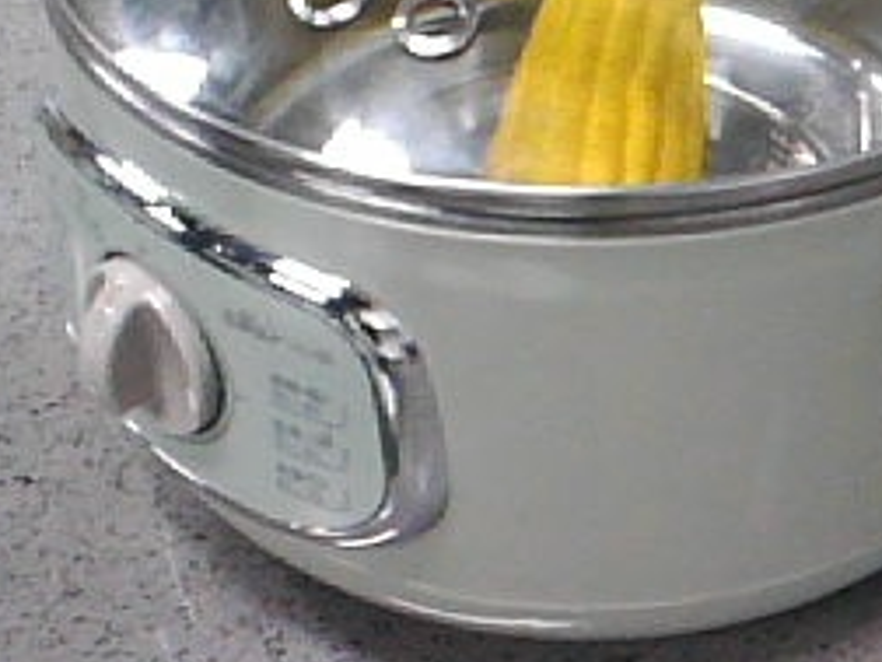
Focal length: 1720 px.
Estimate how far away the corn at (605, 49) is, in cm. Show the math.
Actual span: about 4.3 cm
Endpoints: (526, 49), (705, 49)
Apparent span = 705 - 526 = 179 px
Distance from the camera = focal length * actual span / apparent span = 1720 * 4.3 / 179 = 41.3 cm
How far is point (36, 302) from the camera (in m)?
0.486
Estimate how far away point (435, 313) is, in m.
0.309
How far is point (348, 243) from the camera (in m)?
0.306
